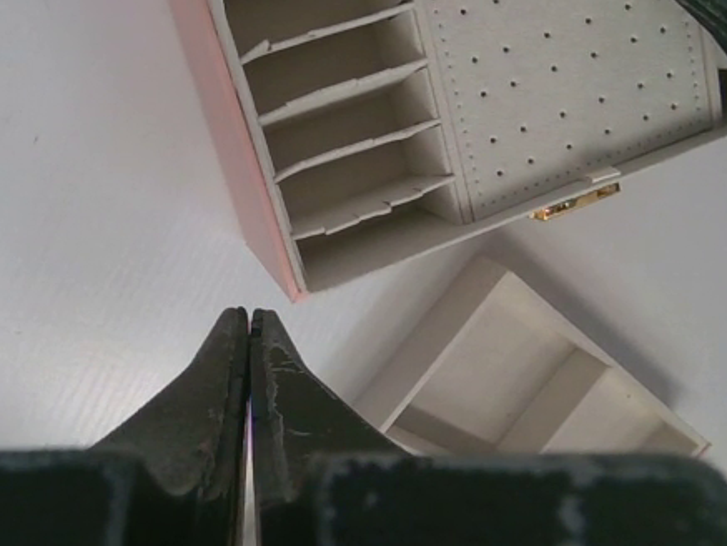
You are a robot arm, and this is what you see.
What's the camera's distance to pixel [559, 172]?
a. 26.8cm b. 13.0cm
a

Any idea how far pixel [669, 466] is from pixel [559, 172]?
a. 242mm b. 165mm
a

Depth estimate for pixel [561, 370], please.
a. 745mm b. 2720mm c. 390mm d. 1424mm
c

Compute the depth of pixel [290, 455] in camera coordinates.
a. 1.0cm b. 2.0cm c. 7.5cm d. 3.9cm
c

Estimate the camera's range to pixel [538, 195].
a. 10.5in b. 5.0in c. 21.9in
a

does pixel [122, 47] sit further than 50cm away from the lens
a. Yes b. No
b

